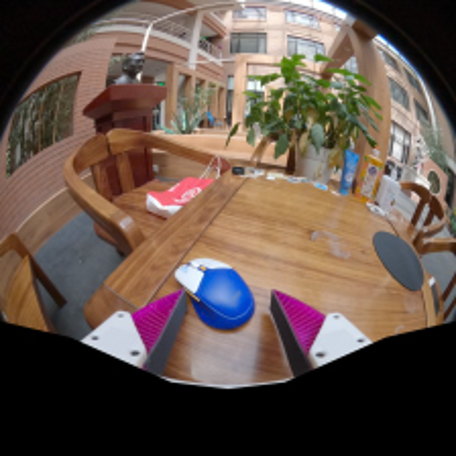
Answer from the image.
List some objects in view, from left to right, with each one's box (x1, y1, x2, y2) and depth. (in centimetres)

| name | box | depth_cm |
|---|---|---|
| wooden chair | [63, 128, 214, 254] | 35.1 |
| red wooden pedestal | [83, 83, 167, 195] | 91.0 |
| red shopping bag | [147, 157, 220, 218] | 60.1 |
| blue computer mouse | [175, 259, 254, 330] | 17.3 |
| green potted plant | [246, 55, 381, 181] | 75.8 |
| wooden chair | [250, 134, 295, 175] | 95.5 |
| blue tube | [340, 149, 358, 195] | 46.4 |

